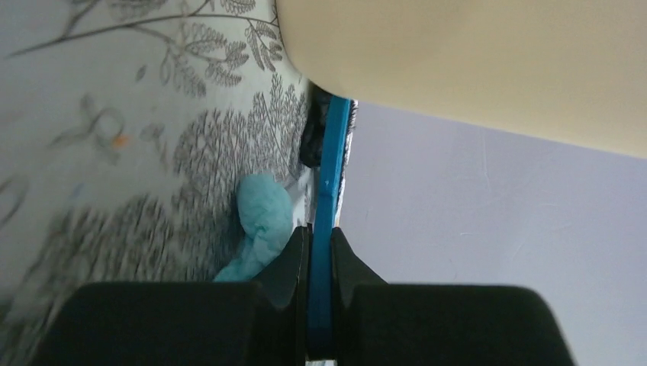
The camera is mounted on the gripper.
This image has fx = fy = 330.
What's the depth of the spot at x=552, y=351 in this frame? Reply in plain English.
The camera sees the spot at x=552, y=351 at a depth of 1.2 inches.
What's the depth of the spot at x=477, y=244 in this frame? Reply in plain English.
The camera sees the spot at x=477, y=244 at a depth of 15.5 inches.
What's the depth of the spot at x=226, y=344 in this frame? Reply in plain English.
The camera sees the spot at x=226, y=344 at a depth of 1.2 inches.
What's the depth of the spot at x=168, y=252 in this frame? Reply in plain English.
The camera sees the spot at x=168, y=252 at a depth of 3.3 inches.
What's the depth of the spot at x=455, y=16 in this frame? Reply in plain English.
The camera sees the spot at x=455, y=16 at a depth of 3.6 inches.
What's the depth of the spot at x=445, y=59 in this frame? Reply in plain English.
The camera sees the spot at x=445, y=59 at a depth of 4.0 inches.
